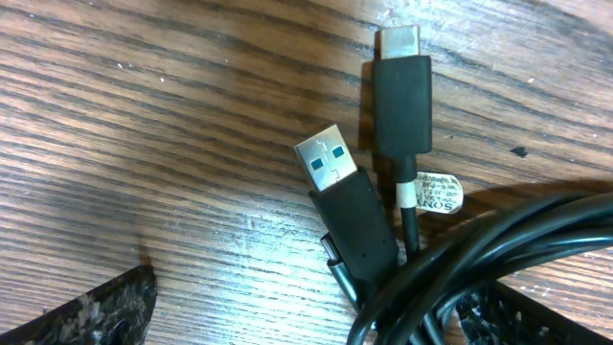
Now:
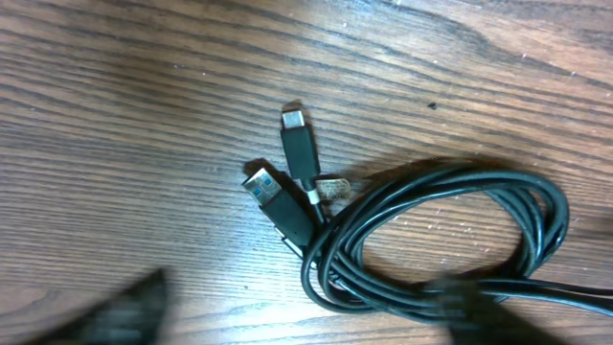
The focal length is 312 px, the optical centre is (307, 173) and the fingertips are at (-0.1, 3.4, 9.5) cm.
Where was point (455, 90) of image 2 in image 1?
[559, 128]
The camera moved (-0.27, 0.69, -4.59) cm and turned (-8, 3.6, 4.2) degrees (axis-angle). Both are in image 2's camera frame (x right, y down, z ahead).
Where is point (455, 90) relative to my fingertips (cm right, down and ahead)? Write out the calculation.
In image 1: (559, 128)
Lens distortion: small
Corrected for the turn = (559, 128) rotated by (8, -3.6, -4.2) degrees = (530, 68)
Shift in x = 530 − 455 = 75 px
Pixels from centre = 530 − 307 = 223 px
Depth = (focal length × move right − pixels from centre × move ahead) ÷ shift = (312 × (-0.27) − 223 × (-4.59)) ÷ 75 = (-84.24 − (-1023.57)) ÷ 75 = 939.33 ÷ 75 = 12.5 cm
Right of the camera = (x − centre x) × depth ÷ focal length = (455 − 307) × 12.5 ÷ 312 = 5.9 cm
Down from the camera = (y − centre y) × depth ÷ focal length = (90 − 173) × 12.5 ÷ 312 = -3.3 cm
Offset = (right, down, depth) − fingertips = (5.9, -3.3, 12.5) − (-0.1, 3.4, 9.5) = (6.0, -6.7, 3.0) cm
Would closing now pinch that exact spot? no
